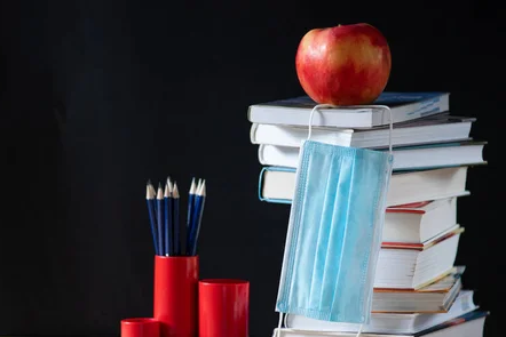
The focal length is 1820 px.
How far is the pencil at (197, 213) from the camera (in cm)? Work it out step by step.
Opposite edges: (201, 179), (195, 254)
True span parallel to the image plane ≈ 8.0 cm
Apparent span = √((201 − 195)² + (254 − 179)²) = 75 px
Depth = focal length × true span / apparent span = 1820 × 8.0 / 75 = 194.1 cm
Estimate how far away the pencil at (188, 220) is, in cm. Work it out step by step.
Opposite edges: (193, 177), (186, 255)
True span parallel to the image plane ≈ 8.1 cm
Apparent span = √((193 − 186)² + (255 − 177)²) = 78 px
Depth = focal length × true span / apparent span = 1820 × 8.1 / 78 = 189.0 cm
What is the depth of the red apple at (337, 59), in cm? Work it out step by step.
Opposite edges: (295, 64), (391, 64)
True span parallel to the image plane ≈ 9.6 cm
Apparent span = 391 − 295 = 96 px
Depth = focal length × true span / apparent span = 1820 × 9.6 / 96 = 182.0 cm
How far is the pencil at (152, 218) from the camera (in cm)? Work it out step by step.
Opposite edges: (152, 184), (155, 254)
True span parallel to the image plane ≈ 7.3 cm
Apparent span = √((155 − 152)² + (254 − 184)²) = 70 px
Depth = focal length × true span / apparent span = 1820 × 7.3 / 70 = 189.8 cm
